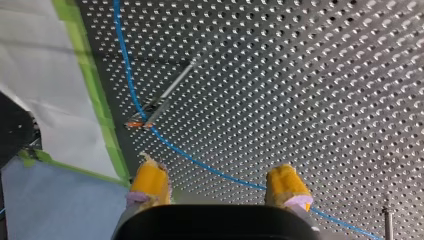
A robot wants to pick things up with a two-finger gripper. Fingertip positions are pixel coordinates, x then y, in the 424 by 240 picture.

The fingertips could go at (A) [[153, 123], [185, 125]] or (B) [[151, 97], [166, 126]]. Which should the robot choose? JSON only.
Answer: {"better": "B", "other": "slips"}

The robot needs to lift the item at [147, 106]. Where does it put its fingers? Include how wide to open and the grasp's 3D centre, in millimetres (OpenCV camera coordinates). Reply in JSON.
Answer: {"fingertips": [[138, 93], [156, 127]], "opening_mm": 53, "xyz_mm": [-84, -22, 388]}

